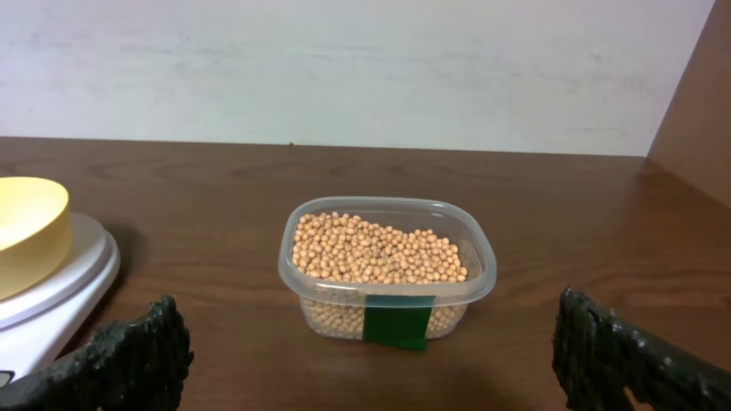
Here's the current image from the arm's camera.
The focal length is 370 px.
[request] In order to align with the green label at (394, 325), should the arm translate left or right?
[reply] right
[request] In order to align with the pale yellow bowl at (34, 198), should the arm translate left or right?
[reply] left
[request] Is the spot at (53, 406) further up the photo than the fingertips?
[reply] no
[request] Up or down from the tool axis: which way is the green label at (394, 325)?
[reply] down
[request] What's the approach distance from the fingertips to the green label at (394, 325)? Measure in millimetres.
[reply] 136 mm
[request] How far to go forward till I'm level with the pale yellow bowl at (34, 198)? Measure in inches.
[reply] 8.0 in
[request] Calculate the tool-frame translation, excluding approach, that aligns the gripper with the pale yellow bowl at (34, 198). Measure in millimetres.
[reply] left by 271 mm; down by 50 mm
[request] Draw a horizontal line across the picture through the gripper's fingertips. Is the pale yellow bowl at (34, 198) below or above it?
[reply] above
